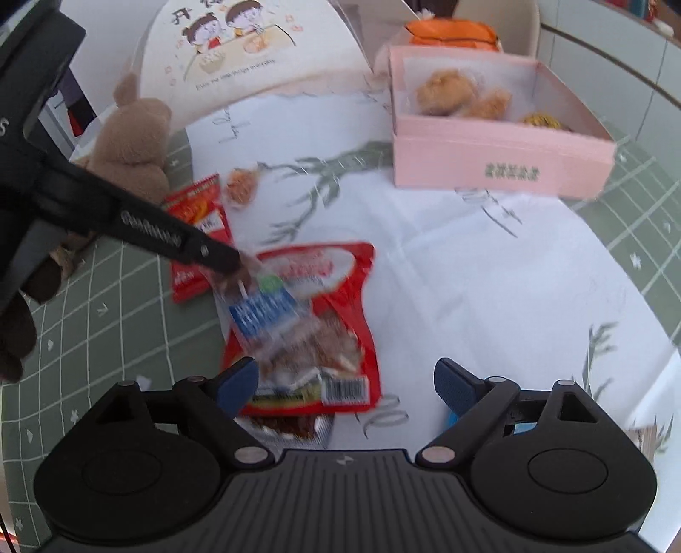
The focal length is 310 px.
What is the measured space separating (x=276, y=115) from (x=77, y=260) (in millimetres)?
315

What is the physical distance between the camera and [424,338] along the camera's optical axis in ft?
0.61

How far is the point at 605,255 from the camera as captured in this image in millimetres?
194

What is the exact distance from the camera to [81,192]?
0.08 m

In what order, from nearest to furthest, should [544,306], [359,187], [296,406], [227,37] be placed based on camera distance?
[296,406]
[544,306]
[359,187]
[227,37]

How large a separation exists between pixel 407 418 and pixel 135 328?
22.1 cm

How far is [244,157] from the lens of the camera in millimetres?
319

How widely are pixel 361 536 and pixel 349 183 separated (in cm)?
26.4

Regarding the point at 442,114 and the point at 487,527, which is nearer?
the point at 487,527

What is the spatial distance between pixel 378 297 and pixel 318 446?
3.96 inches

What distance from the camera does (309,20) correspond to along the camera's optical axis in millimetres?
327

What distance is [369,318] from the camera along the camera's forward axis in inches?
7.86

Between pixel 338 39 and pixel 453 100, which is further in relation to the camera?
pixel 338 39

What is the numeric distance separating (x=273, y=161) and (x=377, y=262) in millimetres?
171

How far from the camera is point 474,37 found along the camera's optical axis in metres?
0.33

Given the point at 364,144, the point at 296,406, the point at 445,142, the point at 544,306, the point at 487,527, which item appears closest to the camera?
the point at 487,527

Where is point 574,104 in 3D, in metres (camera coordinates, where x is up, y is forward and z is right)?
(0.186, 0.220, 0.236)

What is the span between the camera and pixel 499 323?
183 millimetres

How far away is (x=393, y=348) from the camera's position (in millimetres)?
187

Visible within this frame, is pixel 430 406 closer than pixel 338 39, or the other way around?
pixel 430 406

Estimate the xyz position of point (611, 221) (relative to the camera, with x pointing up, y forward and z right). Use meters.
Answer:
(0.059, 0.209, 0.245)

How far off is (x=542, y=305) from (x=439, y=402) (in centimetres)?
9.8

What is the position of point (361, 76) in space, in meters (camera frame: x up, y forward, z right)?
(0.288, 0.365, 0.023)
